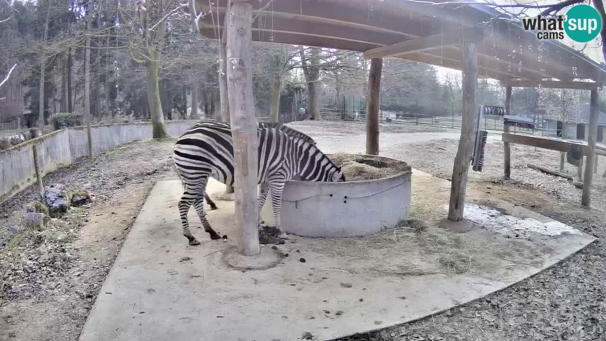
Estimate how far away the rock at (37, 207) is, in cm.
630.1
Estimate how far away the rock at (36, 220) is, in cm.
578.9
